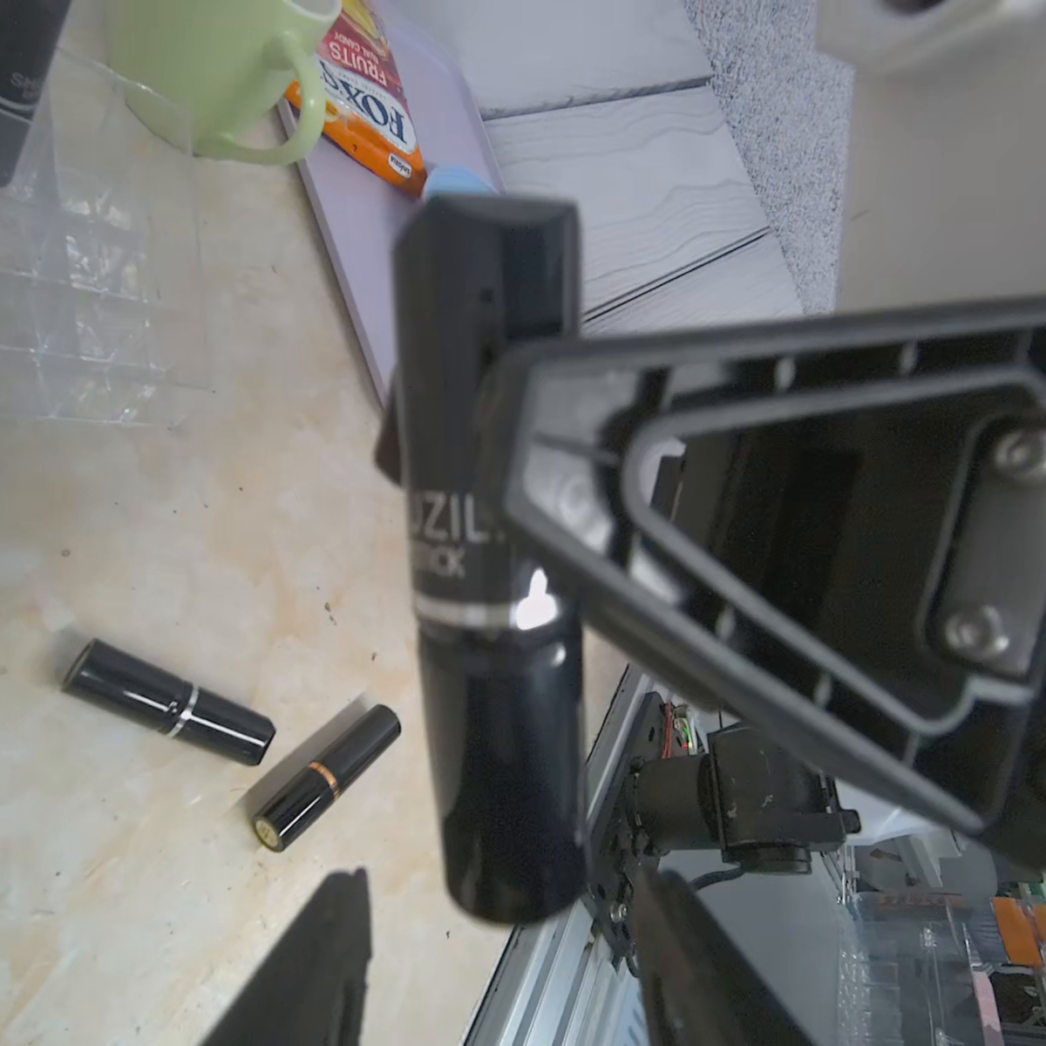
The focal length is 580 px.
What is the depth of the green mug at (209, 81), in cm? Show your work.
Actual size: about 9.1 cm
Edge pixels: (133, 81), (322, 81)
Apparent size = 322 - 133 = 189 px
Depth = focal length * actual size / apparent size = 580 * 9.1 / 189 = 27.9 cm
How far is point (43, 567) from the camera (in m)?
0.214
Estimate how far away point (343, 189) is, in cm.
39.7
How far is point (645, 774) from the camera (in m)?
0.430
